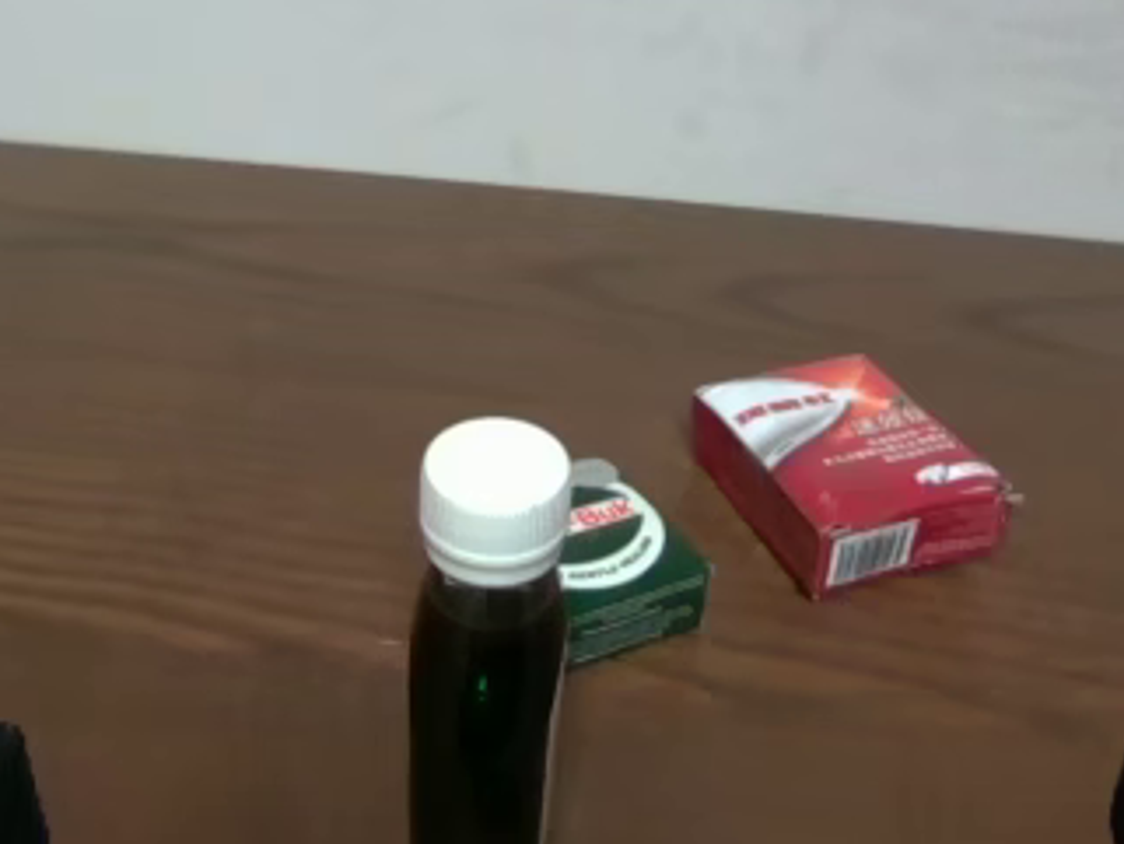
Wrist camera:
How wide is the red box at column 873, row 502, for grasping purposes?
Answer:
about 7.6 cm
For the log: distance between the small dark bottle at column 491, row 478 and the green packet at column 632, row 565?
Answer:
about 12.0 cm
